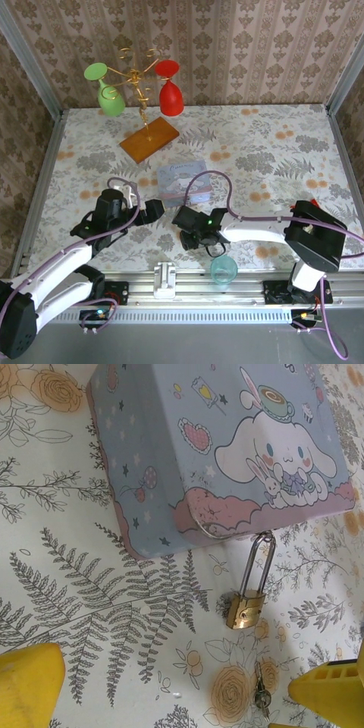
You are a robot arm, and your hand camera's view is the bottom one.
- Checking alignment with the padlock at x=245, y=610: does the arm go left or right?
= right
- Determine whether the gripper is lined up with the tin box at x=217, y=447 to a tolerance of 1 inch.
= No.
